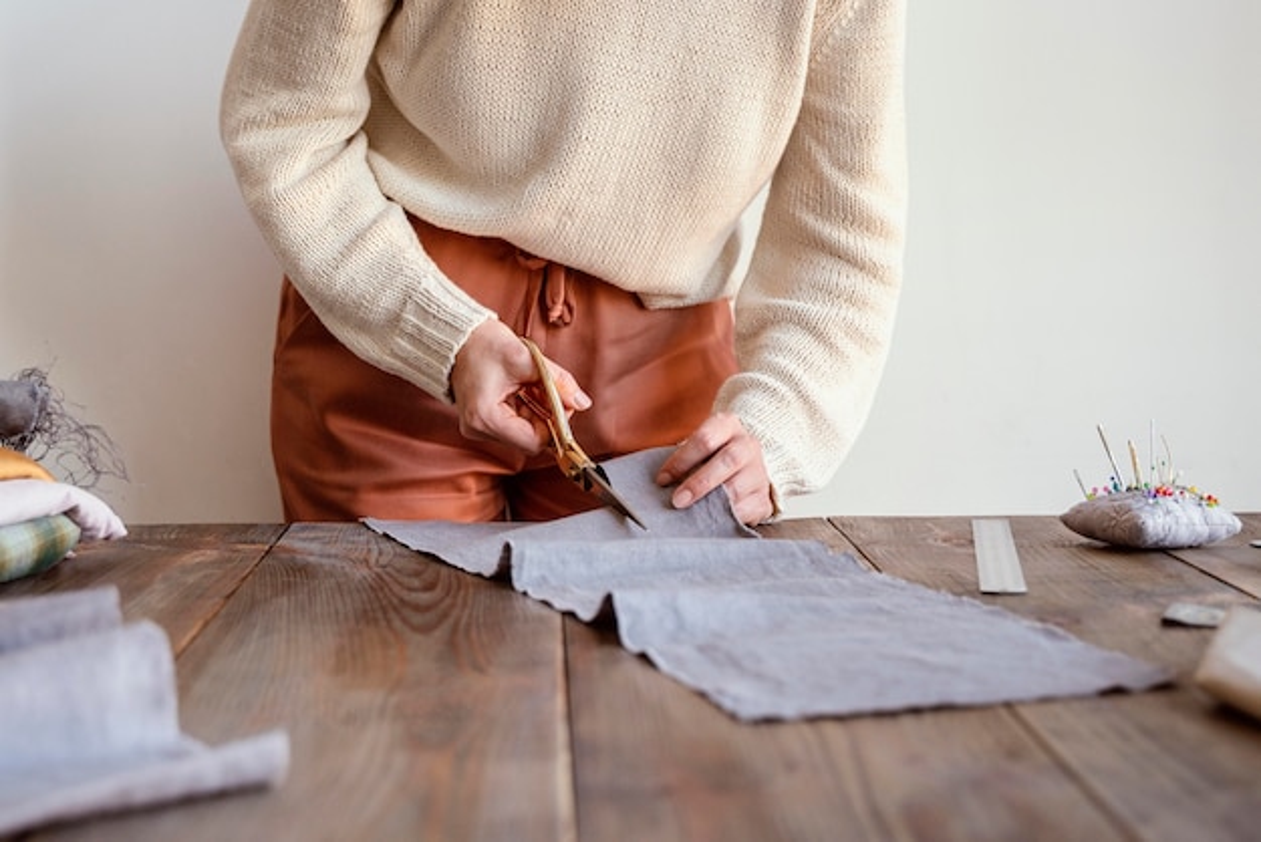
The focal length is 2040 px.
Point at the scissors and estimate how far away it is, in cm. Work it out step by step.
Pixel: (569, 442)
Endpoints: (522, 337), (641, 528)
Size in pixels = sqrt((641 - 522)^2 + (528 - 337)^2) = 225 px
Real size: about 17.7 cm
Distance from the camera = focal length * real size / size in pixels = 2040 * 17.7 / 225 = 160.5 cm
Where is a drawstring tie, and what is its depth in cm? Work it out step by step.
Pixel: (550, 289)
Endpoints: (518, 248), (569, 323)
Size in pixels = sqrt((569 - 518)^2 + (323 - 248)^2) = 91 px
Real size: about 8.2 cm
Distance from the camera = focal length * real size / size in pixels = 2040 * 8.2 / 91 = 183.8 cm
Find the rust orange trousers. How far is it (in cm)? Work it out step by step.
Pixel: (422, 438)
Endpoints: (272, 446), (732, 337)
Size in pixels = sqrt((732 - 272)^2 + (446 - 337)^2) = 473 px
Real size: about 43.6 cm
Distance from the camera = focal length * real size / size in pixels = 2040 * 43.6 / 473 = 188.0 cm
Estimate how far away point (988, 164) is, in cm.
227.2
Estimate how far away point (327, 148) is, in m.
1.79
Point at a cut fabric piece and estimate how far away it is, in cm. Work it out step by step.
Pixel: (774, 615)
Endpoints: (369, 524), (1161, 681)
Size in pixels = sqrt((1161 - 369)^2 + (681 - 524)^2) = 807 px
Real size: about 51.9 cm
Distance from the camera = focal length * real size / size in pixels = 2040 * 51.9 / 807 = 131.2 cm
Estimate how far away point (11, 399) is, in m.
1.59
